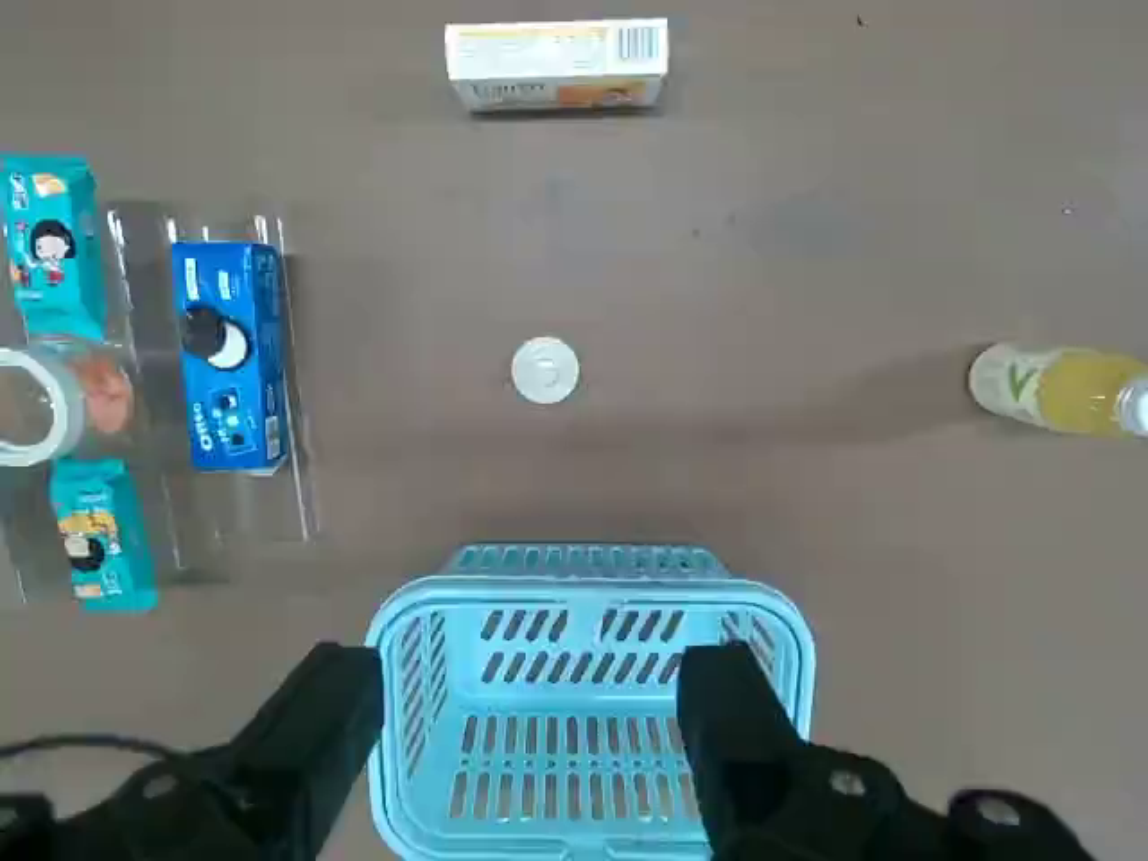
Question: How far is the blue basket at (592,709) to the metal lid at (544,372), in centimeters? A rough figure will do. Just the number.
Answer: 33

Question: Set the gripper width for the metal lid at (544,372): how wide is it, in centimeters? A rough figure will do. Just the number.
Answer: 6

